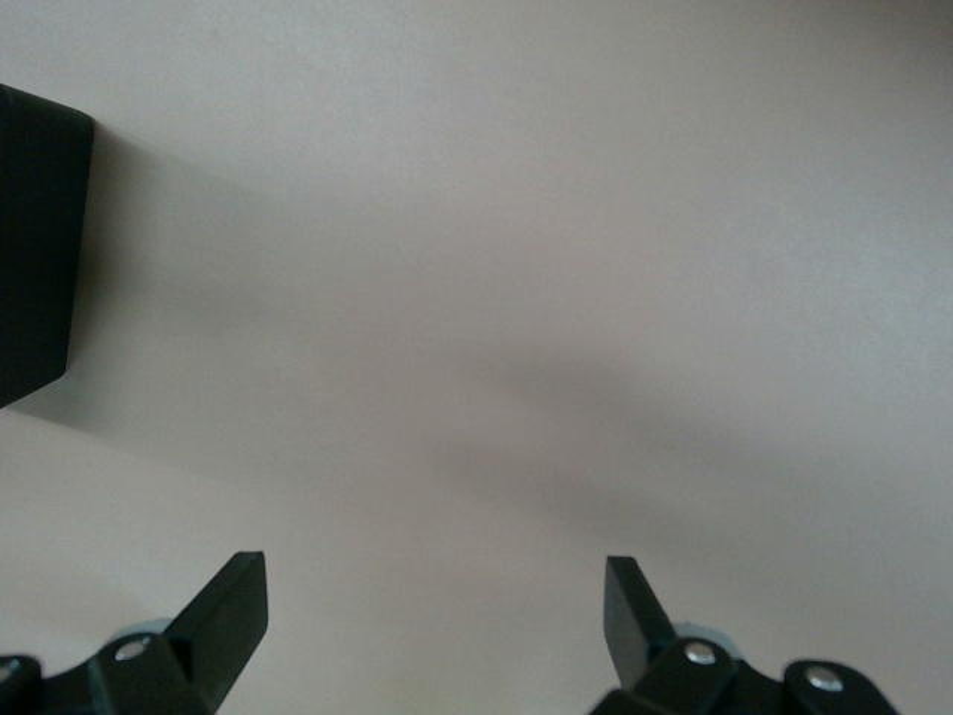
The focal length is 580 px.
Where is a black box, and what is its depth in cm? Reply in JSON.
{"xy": [45, 134], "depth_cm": 39.1}
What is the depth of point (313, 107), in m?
0.434
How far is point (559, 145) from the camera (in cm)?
43.6
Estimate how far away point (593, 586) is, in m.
0.530
